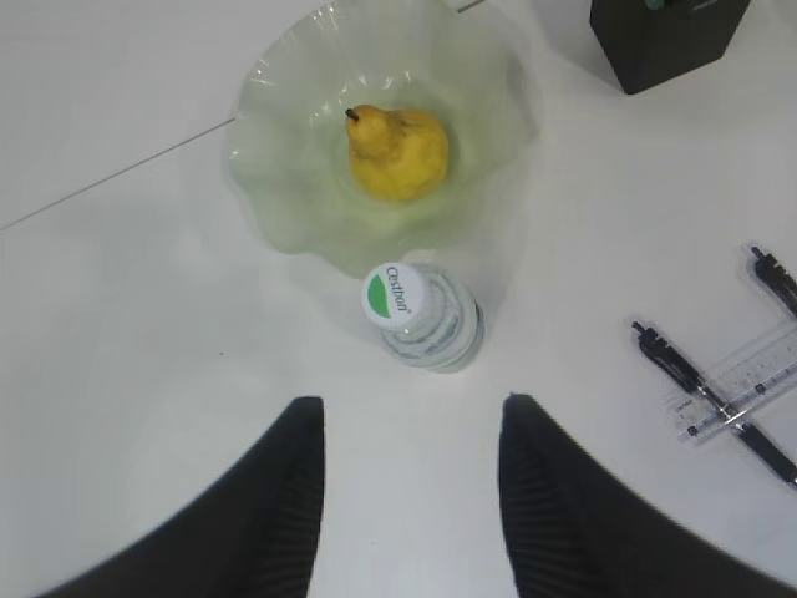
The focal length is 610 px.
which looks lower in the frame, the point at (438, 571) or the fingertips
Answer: the point at (438, 571)
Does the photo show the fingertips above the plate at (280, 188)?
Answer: no
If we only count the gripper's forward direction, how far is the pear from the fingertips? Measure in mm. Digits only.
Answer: 320
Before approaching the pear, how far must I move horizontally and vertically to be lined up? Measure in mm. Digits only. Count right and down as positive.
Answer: (-5, -5)
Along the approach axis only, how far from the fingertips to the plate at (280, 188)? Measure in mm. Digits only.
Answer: 363
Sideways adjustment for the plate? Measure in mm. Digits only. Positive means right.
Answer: -96
